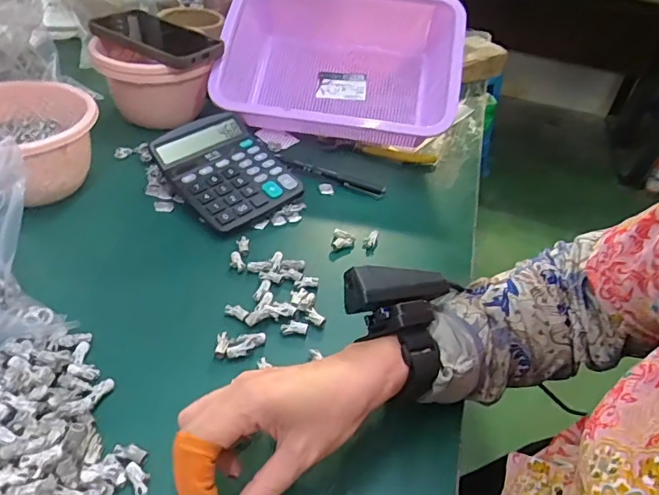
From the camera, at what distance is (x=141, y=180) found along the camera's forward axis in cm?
59.2

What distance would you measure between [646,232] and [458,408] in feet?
0.567

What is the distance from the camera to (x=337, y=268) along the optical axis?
50.8cm

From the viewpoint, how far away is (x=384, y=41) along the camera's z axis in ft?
2.452

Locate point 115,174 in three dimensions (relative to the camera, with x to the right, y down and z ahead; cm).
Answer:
(-25.4, -8.7, 60.3)

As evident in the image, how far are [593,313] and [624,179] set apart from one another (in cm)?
225.5

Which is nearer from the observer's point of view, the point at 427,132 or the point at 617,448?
the point at 617,448

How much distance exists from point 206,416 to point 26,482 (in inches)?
4.44

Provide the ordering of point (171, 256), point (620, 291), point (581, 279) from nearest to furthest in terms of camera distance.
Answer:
point (620, 291)
point (581, 279)
point (171, 256)

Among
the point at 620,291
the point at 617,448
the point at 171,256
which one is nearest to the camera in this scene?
the point at 617,448

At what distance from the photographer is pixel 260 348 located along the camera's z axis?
417 millimetres

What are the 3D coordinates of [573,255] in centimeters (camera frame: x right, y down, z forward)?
(18.6, 0.6, 38.7)

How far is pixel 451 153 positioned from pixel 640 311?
42.3 centimetres

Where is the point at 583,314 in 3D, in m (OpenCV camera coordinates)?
(0.187, 0.049, 0.374)

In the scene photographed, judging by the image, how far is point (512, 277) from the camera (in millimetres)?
398

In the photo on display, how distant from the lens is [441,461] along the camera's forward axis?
13.81 inches

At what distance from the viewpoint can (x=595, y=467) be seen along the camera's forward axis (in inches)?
10.40

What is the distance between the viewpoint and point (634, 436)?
0.252 m

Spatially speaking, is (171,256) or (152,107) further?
(152,107)

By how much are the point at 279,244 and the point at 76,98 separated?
0.945ft

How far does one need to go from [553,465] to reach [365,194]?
0.339 m

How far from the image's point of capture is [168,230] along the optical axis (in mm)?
527

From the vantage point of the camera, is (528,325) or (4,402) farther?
(528,325)
